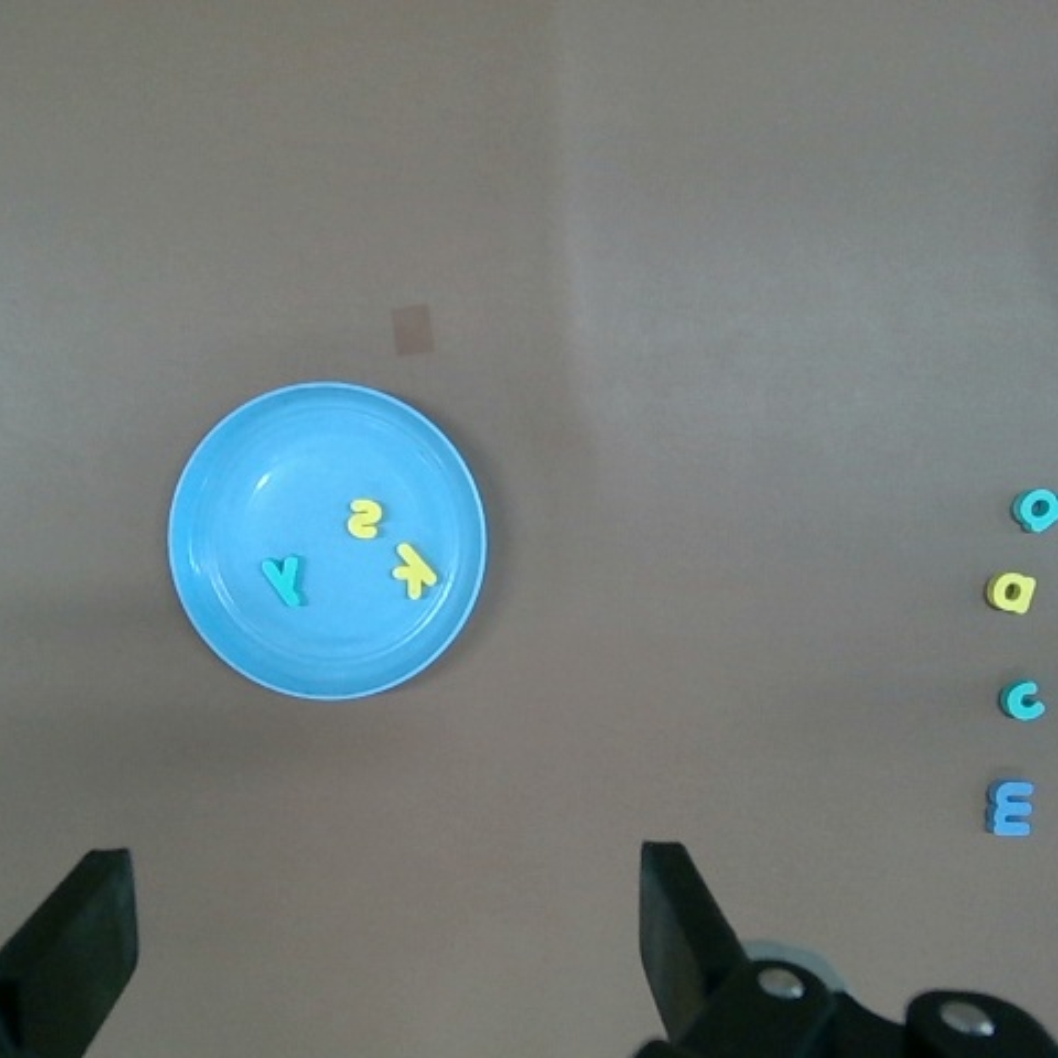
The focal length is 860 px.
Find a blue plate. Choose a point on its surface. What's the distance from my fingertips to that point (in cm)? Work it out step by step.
Where the fingertips would meet: pixel (391, 861), depth ≈ 16.4 cm
Blue plate: pixel (329, 530), depth ≈ 54.8 cm
Forward = object depth − fingertip depth = 54.8 − 16.4 = 38.4 cm
Right of the fingertips ≈ -6.4 cm
Down from the fingertips ≈ -6.8 cm
Straight-line distance = √(forward² + right² + down²) = √(38.4² + (-6.4)² + (-6.8)²) = 39.5 cm
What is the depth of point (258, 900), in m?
0.580
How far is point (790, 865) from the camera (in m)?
0.568
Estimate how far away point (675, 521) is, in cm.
54.7
